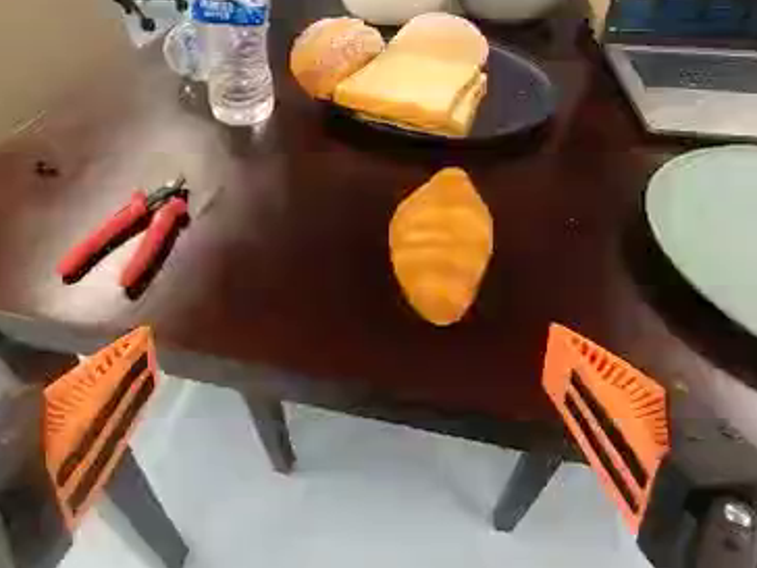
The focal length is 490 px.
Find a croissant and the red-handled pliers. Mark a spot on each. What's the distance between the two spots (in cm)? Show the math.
Croissant: pixel (444, 219), depth ~ 30.4 cm
Red-handled pliers: pixel (167, 202), depth ~ 37.9 cm
Offset across the image ~ 19.8 cm
Depth offset = 37.9 - 30.4 = 7.5 cm
Total distance = sqrt(offset across the image**2 + depth offset**2) = sqrt(19.8**2 + 7.5**2) = 21.2 cm
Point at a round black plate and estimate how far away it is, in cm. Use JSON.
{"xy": [518, 105], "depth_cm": 49.5}
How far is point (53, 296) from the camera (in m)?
0.313
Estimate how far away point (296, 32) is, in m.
0.665
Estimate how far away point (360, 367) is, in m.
0.274
